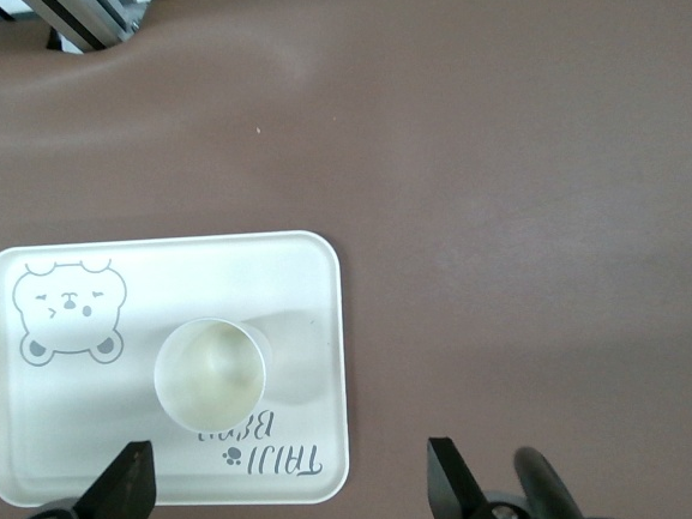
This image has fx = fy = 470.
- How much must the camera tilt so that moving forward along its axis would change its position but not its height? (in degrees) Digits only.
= 87
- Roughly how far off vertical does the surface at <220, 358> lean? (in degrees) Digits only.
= 89
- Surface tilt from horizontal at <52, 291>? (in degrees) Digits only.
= 1
